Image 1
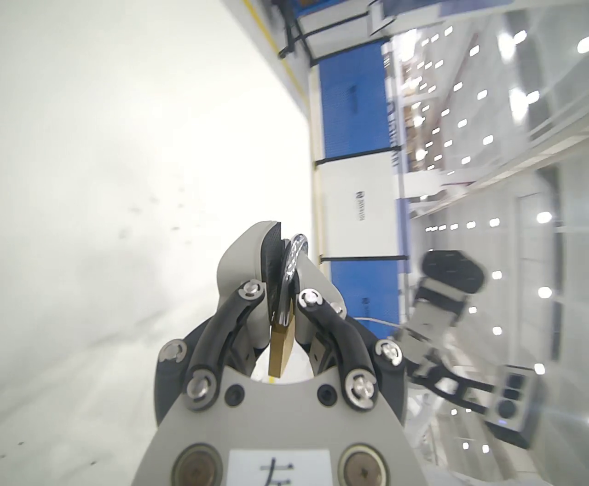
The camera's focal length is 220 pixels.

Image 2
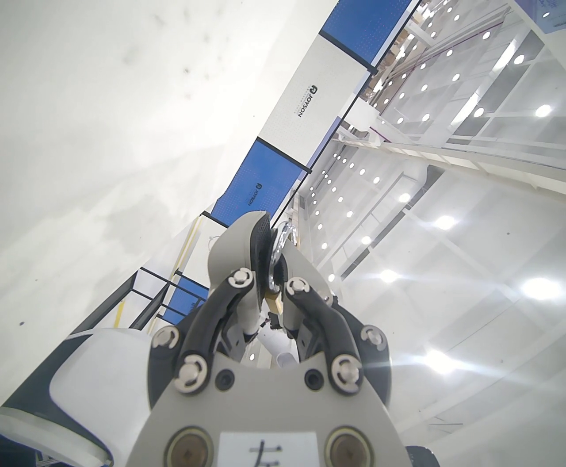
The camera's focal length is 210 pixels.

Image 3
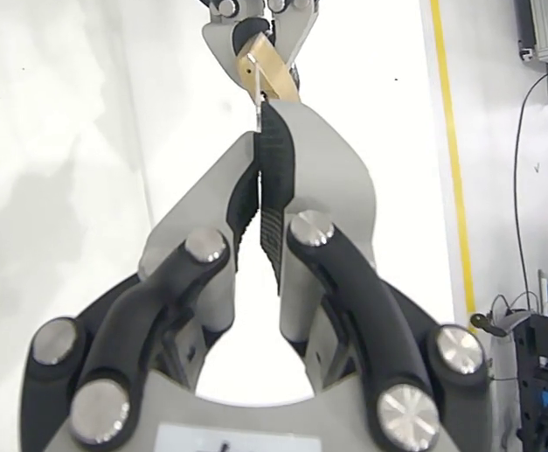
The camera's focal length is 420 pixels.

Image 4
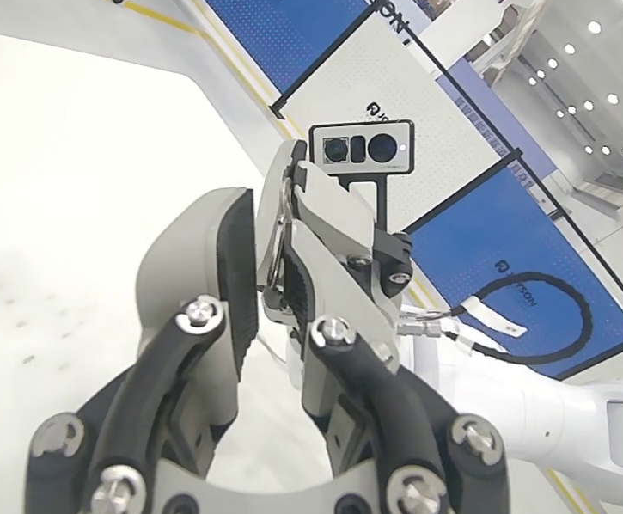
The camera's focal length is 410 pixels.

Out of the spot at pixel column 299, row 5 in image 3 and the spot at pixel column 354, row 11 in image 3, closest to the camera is the spot at pixel column 299, row 5 in image 3.
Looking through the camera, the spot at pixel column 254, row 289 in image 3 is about 0.35 meters away.
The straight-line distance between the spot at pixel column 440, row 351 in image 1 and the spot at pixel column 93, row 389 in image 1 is 0.32 meters.
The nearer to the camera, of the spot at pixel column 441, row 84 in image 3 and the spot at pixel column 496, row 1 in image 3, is the spot at pixel column 441, row 84 in image 3.
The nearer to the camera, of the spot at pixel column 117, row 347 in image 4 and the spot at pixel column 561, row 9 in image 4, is the spot at pixel column 117, row 347 in image 4.
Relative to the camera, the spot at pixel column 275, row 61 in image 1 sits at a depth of 2.08 meters.
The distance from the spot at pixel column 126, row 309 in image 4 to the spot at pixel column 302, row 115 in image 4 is 3.11 meters.
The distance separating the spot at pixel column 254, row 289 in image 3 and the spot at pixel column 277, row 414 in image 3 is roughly 0.28 meters.
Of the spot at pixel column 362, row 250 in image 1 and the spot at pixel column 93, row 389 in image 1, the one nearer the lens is the spot at pixel column 93, row 389 in image 1.
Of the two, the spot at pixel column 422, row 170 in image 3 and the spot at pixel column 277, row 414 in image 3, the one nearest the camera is the spot at pixel column 277, row 414 in image 3.
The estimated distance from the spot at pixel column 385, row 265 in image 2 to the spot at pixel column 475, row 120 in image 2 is 5.60 meters.
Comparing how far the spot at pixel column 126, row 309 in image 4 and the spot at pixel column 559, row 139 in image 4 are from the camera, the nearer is the spot at pixel column 126, row 309 in image 4.
